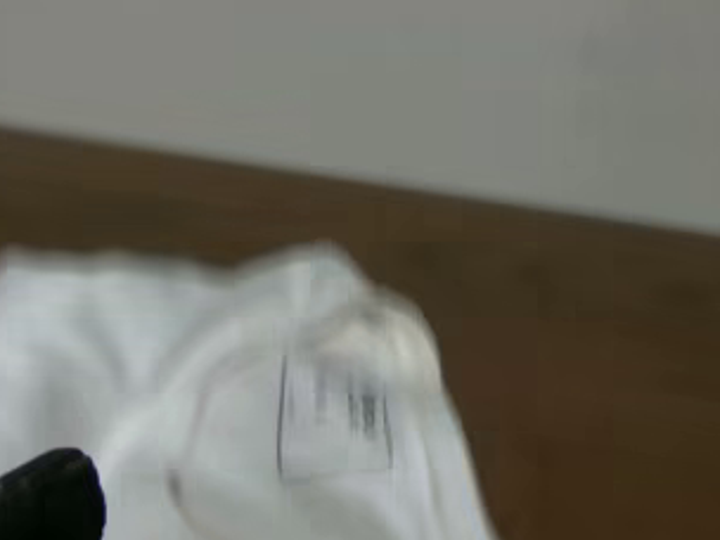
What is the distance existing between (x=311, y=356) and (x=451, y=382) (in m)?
0.16

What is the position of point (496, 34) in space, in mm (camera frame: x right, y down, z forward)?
(105, -181, 573)

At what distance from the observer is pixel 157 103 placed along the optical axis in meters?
0.66

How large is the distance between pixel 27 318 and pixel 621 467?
0.979ft

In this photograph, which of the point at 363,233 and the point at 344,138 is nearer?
the point at 363,233

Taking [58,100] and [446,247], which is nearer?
[446,247]

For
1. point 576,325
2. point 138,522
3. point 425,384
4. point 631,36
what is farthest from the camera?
point 631,36

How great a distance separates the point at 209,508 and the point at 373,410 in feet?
0.21

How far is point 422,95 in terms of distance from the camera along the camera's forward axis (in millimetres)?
611

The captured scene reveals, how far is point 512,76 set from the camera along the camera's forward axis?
1.937 feet

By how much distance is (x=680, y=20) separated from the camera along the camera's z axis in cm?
54.2

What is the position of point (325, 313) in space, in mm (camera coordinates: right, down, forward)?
(-14, 19, 345)

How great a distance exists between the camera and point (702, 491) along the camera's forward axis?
0.40 meters

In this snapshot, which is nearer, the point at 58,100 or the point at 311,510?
the point at 311,510

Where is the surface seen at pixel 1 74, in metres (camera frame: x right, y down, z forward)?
(-0.292, -0.162, 0.665)

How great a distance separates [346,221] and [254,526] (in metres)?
0.36

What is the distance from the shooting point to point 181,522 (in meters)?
0.25

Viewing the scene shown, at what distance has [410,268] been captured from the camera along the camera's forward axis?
0.55m

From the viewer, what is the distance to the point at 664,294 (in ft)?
1.79

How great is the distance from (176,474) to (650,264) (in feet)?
1.39

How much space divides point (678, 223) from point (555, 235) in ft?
0.40

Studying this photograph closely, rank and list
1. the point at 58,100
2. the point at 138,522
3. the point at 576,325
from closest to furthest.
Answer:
the point at 138,522
the point at 576,325
the point at 58,100

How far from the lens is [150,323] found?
1.014ft
